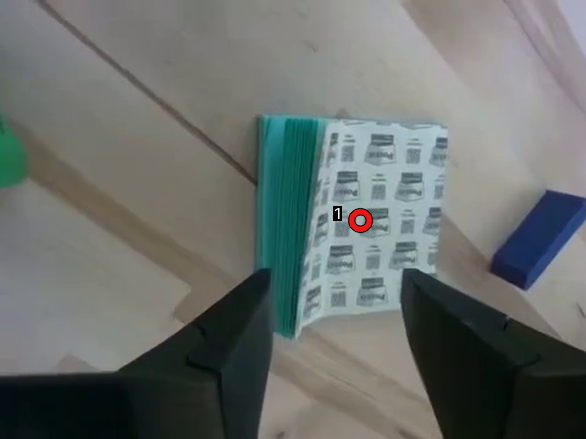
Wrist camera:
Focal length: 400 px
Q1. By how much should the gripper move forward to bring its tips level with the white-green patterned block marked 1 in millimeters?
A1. 49 mm

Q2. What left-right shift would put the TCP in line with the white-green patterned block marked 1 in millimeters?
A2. right 9 mm

